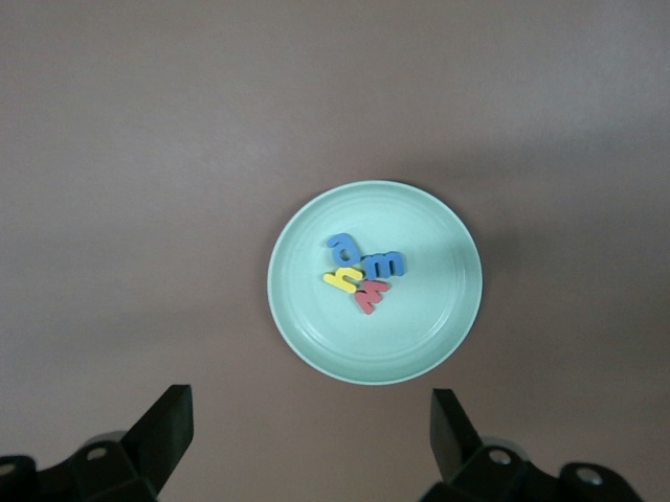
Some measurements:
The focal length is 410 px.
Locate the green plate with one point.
x=315, y=324

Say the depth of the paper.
Not found.

